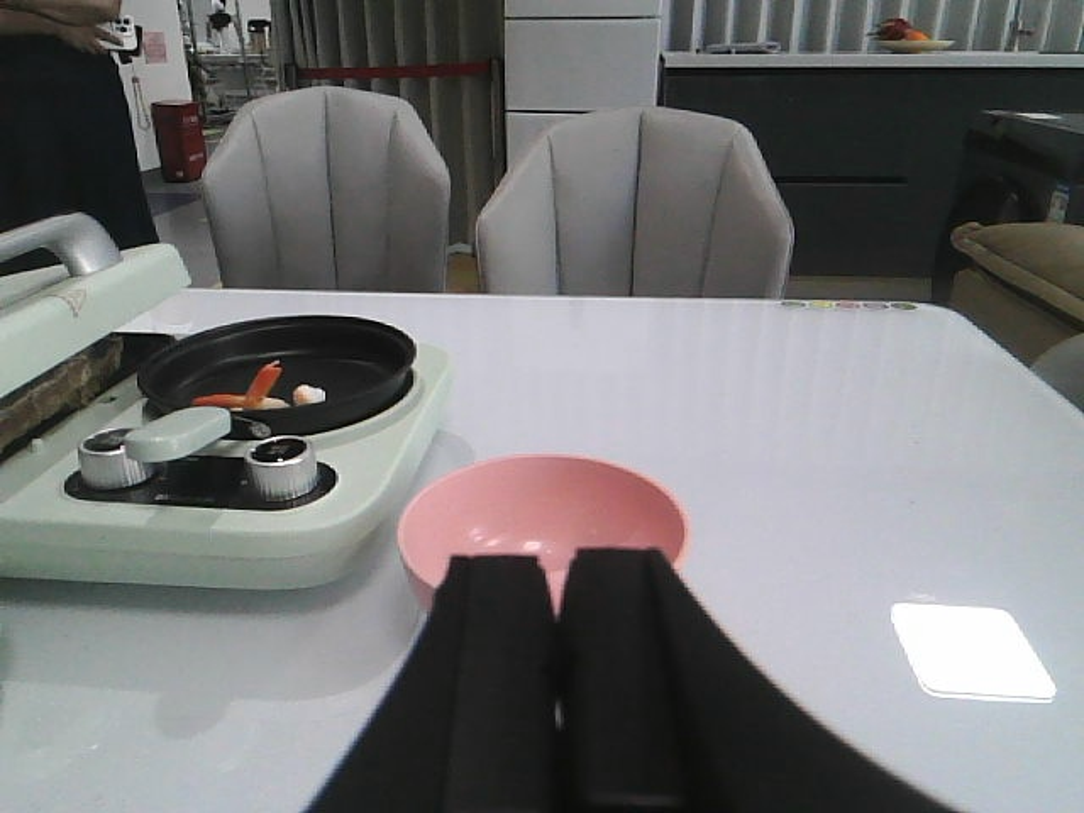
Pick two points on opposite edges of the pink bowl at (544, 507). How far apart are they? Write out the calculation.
Actual size ≈ 13.0 cm
Edge pixels: (398, 533), (686, 529)
Apparent size = √((686 − 398)² + (533 − 529)²) = 288 px
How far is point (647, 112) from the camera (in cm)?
134.4
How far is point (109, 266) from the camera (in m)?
0.510
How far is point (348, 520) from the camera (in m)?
0.389
